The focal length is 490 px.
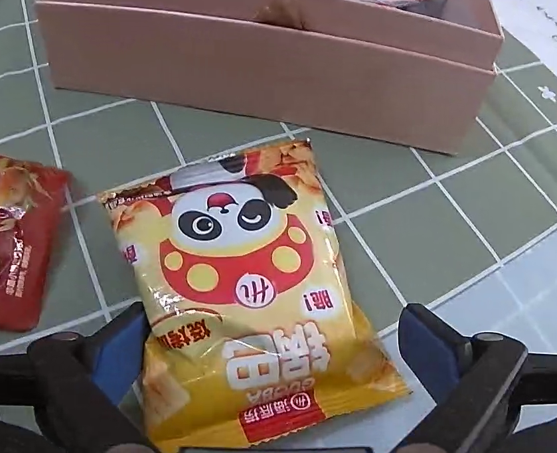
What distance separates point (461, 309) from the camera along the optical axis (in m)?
0.184

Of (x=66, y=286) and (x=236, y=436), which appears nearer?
(x=236, y=436)

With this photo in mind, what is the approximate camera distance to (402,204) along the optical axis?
0.209 m

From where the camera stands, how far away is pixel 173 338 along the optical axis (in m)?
0.127

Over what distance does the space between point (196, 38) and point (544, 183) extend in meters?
0.181

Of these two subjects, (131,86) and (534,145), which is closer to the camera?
(131,86)

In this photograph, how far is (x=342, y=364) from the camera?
0.458ft

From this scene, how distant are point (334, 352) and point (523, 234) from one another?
122mm

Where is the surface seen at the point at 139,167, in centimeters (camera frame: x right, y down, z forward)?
(-5.8, -2.4, 20.2)

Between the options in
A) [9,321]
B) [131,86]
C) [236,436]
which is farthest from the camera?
[131,86]

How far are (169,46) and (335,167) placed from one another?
8.9cm

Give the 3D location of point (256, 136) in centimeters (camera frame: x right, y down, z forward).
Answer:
(-1.0, -4.0, 21.9)

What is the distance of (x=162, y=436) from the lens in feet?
0.396

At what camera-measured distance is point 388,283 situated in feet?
0.614

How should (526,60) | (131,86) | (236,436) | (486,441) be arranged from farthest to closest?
(526,60), (131,86), (236,436), (486,441)

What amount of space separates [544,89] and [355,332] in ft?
0.744

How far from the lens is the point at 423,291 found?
18.7cm

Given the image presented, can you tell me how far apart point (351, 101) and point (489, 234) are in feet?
0.279

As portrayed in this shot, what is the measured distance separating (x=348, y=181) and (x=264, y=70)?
0.196 feet

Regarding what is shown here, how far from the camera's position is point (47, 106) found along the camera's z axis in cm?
21.5

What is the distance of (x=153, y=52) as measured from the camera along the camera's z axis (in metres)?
0.199

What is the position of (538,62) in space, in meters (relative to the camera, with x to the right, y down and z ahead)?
(0.176, -0.108, 0.289)

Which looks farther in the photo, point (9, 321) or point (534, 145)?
point (534, 145)
